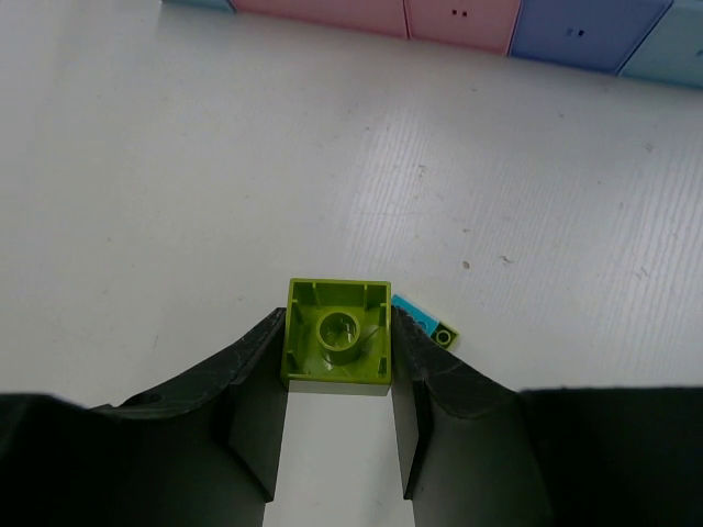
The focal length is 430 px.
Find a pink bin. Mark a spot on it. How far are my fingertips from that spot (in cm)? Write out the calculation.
Where the fingertips would meet: pixel (337, 316), depth ≈ 14.9 cm
Pink bin: pixel (479, 24), depth ≈ 28.6 cm
Ahead = object depth − fingertip depth = 28.6 − 14.9 = 13.7 cm
Right of the fingertips ≈ 9.0 cm
Down from the fingertips ≈ -18.1 cm
Straight-line distance = √(ahead² + right² + down²) = √(13.7² + 9.0² + (-18.1)²) = 24.4 cm
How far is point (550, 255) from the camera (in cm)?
29.5
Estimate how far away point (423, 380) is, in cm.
8.3
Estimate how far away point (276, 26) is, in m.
0.348
